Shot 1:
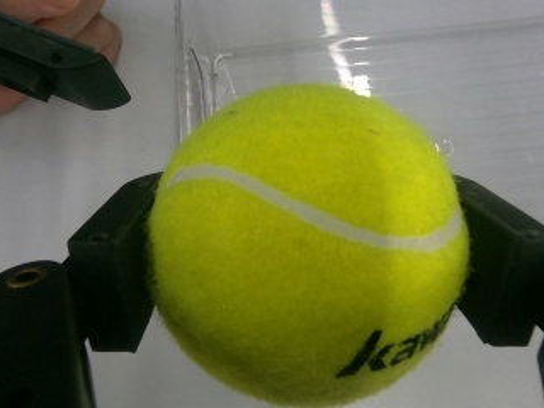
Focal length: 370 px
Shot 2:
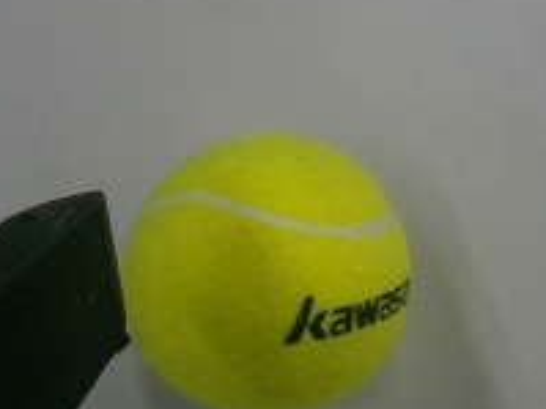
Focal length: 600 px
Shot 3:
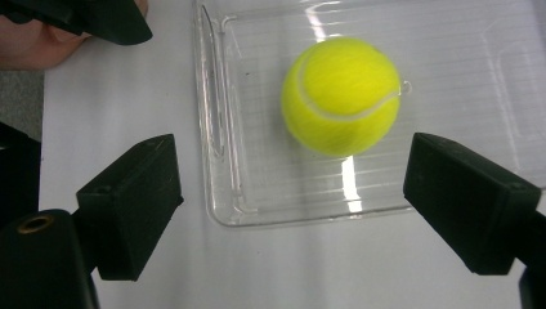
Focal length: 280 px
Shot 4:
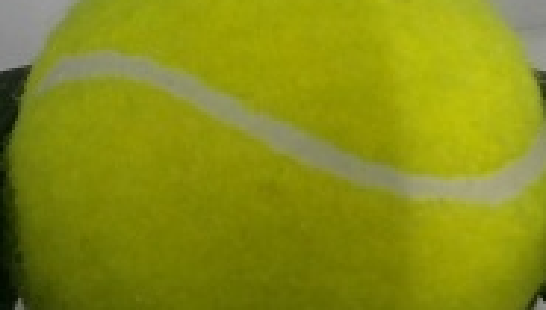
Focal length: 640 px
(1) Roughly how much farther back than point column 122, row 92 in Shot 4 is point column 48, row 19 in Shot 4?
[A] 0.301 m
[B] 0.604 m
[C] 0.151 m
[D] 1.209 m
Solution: [C] 0.151 m
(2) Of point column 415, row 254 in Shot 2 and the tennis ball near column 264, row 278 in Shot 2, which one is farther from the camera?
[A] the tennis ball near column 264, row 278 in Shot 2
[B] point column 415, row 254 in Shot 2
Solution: [B] point column 415, row 254 in Shot 2
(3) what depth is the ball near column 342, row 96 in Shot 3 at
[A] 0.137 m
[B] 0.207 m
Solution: [A] 0.137 m
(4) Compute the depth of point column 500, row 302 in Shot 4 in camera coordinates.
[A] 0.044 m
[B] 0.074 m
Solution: [B] 0.074 m
